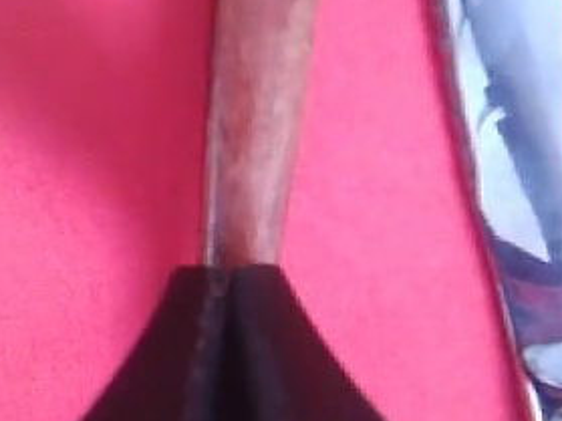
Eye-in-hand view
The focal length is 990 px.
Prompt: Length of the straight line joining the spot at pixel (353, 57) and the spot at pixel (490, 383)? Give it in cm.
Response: 5.1 cm.

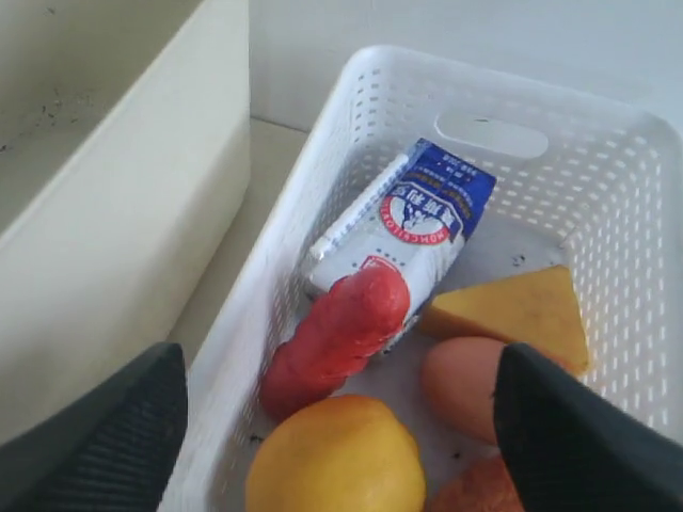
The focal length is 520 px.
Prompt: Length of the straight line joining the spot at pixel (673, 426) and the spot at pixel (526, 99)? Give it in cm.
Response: 14.0 cm.

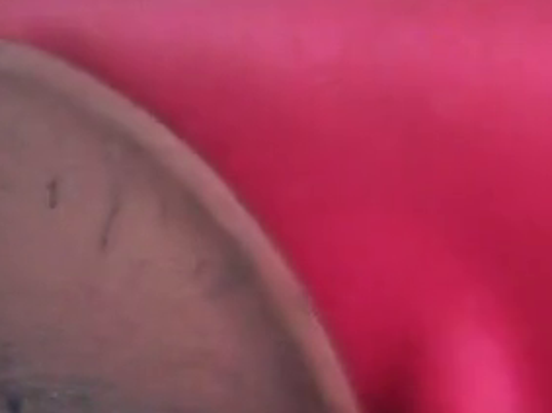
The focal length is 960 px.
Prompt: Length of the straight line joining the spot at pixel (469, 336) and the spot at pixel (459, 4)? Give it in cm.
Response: 4.0 cm.

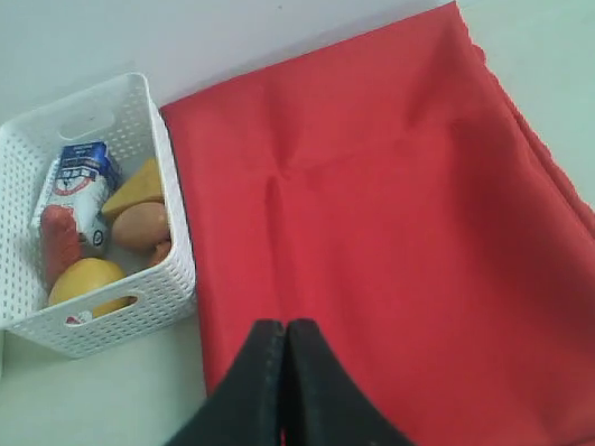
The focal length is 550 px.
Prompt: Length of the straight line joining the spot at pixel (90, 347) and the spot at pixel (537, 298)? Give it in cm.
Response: 32.8 cm.

